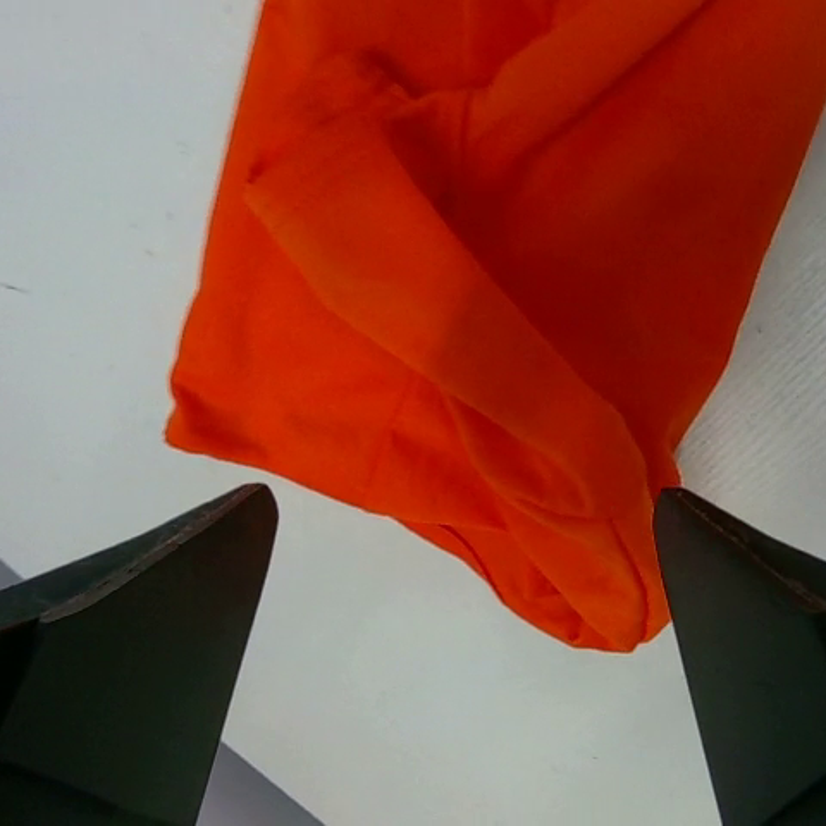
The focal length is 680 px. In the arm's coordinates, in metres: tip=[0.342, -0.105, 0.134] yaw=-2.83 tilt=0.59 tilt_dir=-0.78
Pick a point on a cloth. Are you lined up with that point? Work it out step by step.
Cloth: at (498, 210)
Where the gripper would land: (528, 414)
Offset right in the picture ~ -0.021 m
Offset up in the picture ~ 0.056 m
Picture right, in the arm's axes = (cos(yaw), sin(yaw)) = (cos(-2.83), sin(-2.83)) = (-0.952, -0.307)
Picture up, in the arm's axes = (-sin(yaw), cos(yaw)) = (0.307, -0.952)
Move = offset right * picture right + offset up * picture up = -0.021 * (-0.952, -0.307) + 0.056 * (0.307, -0.952) = (0.037, -0.047) m
Goal = tip + move = (0.342, -0.105) + (0.037, -0.047) = (0.379, -0.152) m
Length of the move = sqrt(0.037**2 + (-0.047)**2) = 0.060 m
Lined up (within 0.02 m)? 0.060 >= 0.02, so no
